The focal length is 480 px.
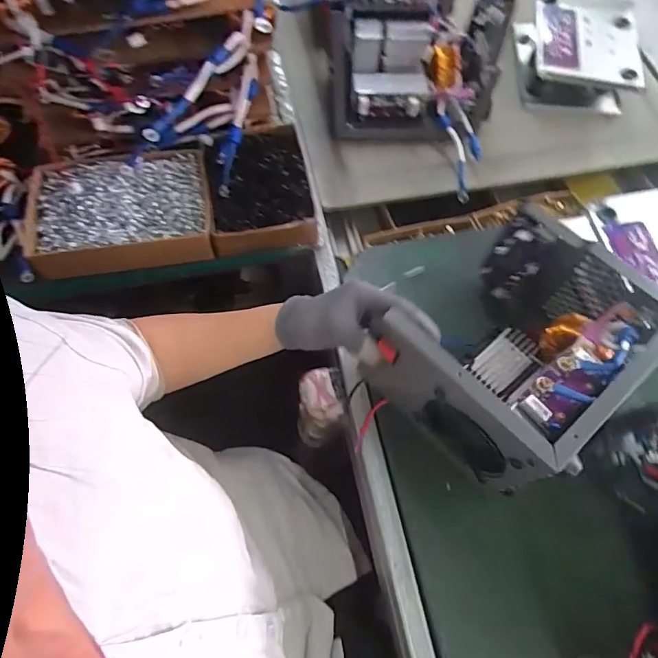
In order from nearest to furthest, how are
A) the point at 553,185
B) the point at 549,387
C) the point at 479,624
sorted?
the point at 549,387 < the point at 479,624 < the point at 553,185

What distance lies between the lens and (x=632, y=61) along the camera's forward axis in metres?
0.715

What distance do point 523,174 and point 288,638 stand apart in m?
0.660

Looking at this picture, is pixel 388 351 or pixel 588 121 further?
pixel 588 121

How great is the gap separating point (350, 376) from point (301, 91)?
23.06 inches

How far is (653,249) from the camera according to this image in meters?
0.553

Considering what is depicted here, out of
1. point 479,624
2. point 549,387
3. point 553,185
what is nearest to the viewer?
point 549,387

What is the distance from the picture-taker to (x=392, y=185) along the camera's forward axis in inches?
27.38

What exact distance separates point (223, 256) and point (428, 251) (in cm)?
26.0

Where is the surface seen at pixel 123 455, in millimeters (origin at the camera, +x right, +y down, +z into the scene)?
(-126, 78, 296)

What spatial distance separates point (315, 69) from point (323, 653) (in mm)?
869

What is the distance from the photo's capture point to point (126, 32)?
20.48 inches

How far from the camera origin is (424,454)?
1.691 ft

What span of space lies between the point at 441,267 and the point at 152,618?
1.555 feet

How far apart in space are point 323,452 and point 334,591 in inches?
8.45

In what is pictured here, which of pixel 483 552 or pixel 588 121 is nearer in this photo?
pixel 483 552

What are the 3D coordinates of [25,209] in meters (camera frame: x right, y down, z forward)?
(-0.379, -0.149, 0.601)

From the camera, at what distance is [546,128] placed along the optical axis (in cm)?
73.6

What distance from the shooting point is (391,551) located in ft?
1.582

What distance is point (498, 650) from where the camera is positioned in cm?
44.3

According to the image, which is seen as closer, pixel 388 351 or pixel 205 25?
pixel 388 351

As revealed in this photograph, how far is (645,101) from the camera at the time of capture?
2.413 feet

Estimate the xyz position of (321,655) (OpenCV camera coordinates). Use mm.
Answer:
(-9, 353, 521)
